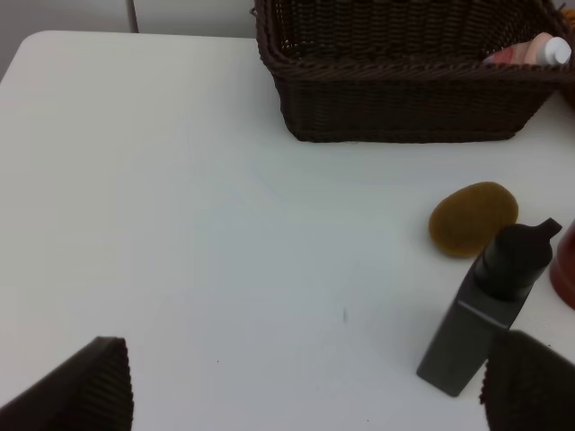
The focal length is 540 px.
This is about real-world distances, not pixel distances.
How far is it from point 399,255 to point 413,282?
0.103 ft

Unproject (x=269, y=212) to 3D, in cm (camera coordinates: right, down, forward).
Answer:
(-2.3, -0.7, 54.1)

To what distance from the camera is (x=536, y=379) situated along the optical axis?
0.086m

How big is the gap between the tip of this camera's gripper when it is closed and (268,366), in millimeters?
321

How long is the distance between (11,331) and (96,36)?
44.0 centimetres

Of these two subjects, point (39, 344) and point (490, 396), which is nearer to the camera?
point (490, 396)

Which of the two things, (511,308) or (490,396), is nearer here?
(490,396)

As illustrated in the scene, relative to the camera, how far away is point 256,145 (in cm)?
60.5

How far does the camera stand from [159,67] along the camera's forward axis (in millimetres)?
691

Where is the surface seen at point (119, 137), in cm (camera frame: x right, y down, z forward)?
(-19.1, -8.9, 60.3)

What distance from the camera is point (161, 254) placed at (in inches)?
19.71

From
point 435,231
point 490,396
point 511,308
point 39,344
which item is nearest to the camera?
point 490,396

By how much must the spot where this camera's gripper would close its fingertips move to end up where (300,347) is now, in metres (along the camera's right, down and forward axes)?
(0.003, 0.075, 0.321)

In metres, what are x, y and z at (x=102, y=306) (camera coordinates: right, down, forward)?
(-0.160, 0.074, 0.462)

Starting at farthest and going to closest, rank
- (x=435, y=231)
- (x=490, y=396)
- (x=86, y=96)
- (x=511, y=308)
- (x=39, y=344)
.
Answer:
(x=86, y=96), (x=435, y=231), (x=39, y=344), (x=511, y=308), (x=490, y=396)

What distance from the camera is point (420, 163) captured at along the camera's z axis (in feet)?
1.961

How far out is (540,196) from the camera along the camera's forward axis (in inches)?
22.61

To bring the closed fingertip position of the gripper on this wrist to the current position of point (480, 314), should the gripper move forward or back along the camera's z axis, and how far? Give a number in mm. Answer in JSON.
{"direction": "forward", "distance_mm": 199}

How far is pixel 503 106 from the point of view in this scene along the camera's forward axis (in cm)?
56.2

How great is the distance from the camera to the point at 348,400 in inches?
16.45

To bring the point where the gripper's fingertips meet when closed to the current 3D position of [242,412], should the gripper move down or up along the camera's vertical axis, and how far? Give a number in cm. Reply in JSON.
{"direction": "down", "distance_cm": 11.4}

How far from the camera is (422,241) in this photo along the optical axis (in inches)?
20.69

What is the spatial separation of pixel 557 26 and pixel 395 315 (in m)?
0.354

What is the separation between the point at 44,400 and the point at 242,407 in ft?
1.112

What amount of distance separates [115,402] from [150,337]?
34.6cm

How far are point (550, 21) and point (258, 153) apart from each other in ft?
1.112

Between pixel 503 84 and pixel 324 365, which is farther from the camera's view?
pixel 503 84
